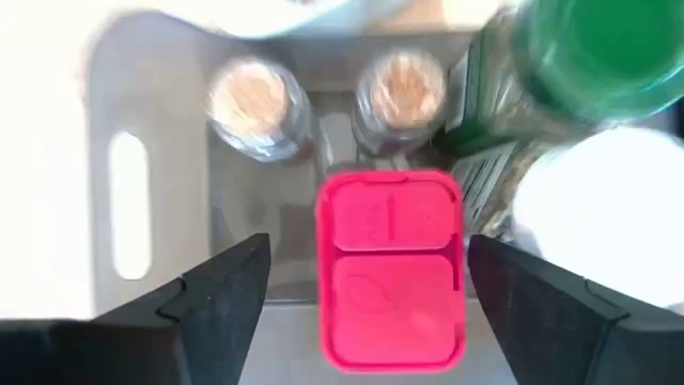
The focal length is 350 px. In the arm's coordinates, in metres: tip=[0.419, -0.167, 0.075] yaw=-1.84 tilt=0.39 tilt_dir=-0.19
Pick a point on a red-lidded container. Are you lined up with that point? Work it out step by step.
Red-lidded container: at (388, 212)
Spot straight below the gripper: (373, 249)
Gap right in the image ≈ 0.003 m
Gap up in the image ≈ 0.012 m
Image right, in the arm's axes = (cos(yaw), sin(yaw)) = (cos(-1.84), sin(-1.84)) = (-0.266, -0.964)
Image up, in the arm's axes = (-sin(yaw), cos(yaw)) = (0.964, -0.266)
Move = gap right × image right + gap up × image up = 0.003 × (-0.266, -0.964) + 0.012 × (0.964, -0.266) = (0.011, -0.006) m
Target = tip + move = (0.419, -0.167) + (0.011, -0.006) = (0.430, -0.173) m
Distance to move = √(0.011² + (-0.006)²) = 0.013 m
Lined up (within 0.02 m)? 0.013 < 0.02, so yes
